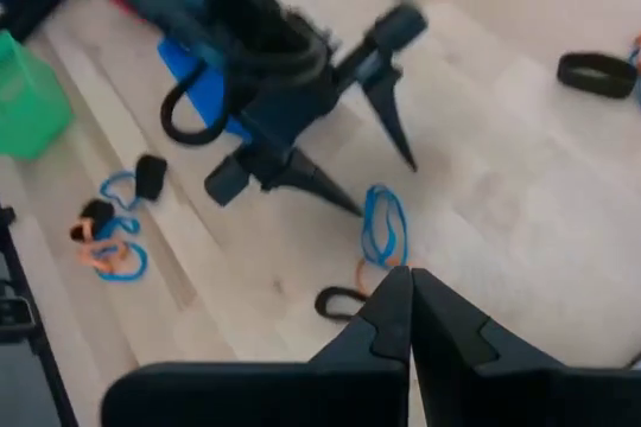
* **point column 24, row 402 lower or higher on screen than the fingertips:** lower
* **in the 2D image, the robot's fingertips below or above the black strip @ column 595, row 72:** below
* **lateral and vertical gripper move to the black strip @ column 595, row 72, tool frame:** right 0.157 m, up 0.056 m
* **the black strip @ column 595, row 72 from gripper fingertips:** 0.276 m
